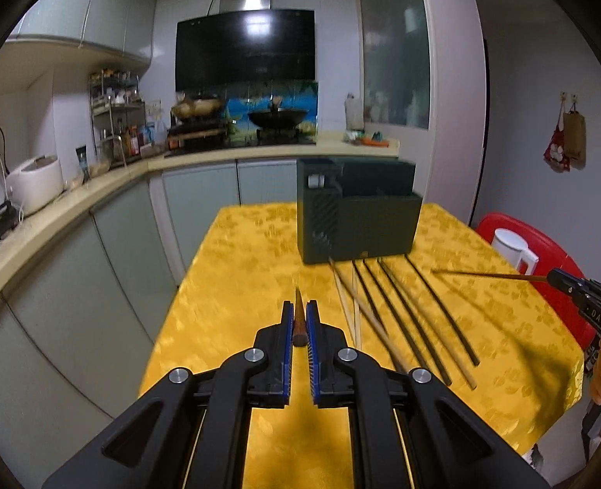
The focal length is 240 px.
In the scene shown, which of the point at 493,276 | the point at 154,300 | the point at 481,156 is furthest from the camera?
the point at 154,300

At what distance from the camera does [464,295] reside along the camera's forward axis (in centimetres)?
31.5

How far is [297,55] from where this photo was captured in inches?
43.05

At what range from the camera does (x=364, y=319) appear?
290mm

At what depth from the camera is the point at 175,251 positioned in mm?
1150

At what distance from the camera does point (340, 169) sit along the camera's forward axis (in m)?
0.32

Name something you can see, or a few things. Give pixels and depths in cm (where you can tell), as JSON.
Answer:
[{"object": "yellow table", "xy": [258, 264], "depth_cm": 39.9}, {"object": "dark green utensil holder", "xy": [358, 218], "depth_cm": 36.5}, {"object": "brown chopstick", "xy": [297, 323]}, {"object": "kitchen counter", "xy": [64, 209]}]

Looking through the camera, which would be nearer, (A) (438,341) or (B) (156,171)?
(A) (438,341)

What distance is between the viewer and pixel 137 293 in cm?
81.5

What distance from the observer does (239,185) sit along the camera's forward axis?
1032 millimetres

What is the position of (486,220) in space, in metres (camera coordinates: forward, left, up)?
(0.708, -0.709, 0.095)

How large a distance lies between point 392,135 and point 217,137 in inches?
34.91

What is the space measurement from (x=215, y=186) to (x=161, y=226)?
37.0 cm

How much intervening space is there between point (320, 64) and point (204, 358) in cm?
165.8

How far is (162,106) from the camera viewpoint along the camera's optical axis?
120.4 cm

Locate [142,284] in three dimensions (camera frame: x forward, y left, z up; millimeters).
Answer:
(863, 682, -169)

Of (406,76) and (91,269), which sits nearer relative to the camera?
(91,269)

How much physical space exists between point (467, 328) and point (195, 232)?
115.1 centimetres
